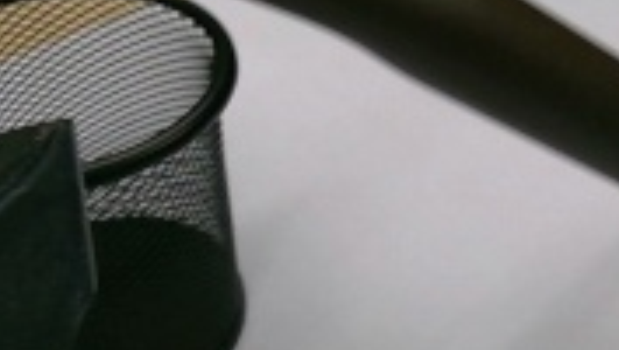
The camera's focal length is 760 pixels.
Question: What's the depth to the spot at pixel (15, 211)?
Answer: roughly 8.0 centimetres

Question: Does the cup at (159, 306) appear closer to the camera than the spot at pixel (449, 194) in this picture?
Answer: yes

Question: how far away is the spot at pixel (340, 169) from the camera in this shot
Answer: roughly 31.0 centimetres

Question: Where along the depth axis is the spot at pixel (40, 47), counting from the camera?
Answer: roughly 22.7 centimetres

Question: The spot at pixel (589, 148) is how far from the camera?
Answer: roughly 11.5 centimetres

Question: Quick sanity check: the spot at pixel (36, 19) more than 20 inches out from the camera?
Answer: no

